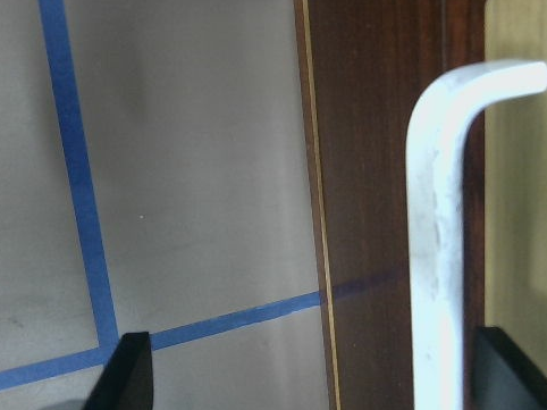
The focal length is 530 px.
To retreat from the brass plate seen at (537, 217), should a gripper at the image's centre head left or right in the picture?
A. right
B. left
B.

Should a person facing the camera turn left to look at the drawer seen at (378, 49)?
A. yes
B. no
A.

